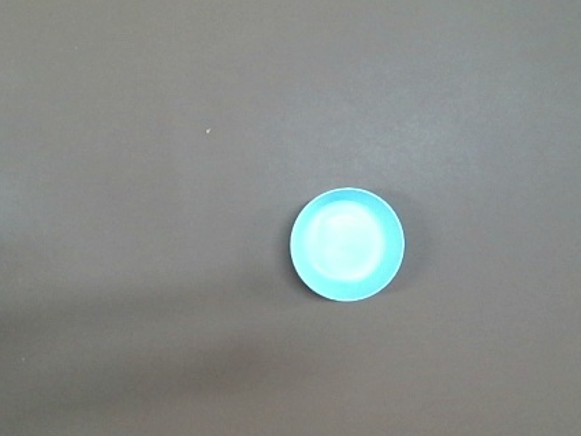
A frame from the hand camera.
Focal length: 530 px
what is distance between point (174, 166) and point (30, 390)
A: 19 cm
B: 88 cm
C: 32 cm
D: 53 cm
C
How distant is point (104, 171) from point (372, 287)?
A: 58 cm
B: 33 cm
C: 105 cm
B
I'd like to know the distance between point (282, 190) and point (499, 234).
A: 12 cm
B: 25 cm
B
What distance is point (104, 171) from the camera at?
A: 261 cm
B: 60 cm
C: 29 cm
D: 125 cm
B
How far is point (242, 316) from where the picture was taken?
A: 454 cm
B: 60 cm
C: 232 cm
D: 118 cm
B
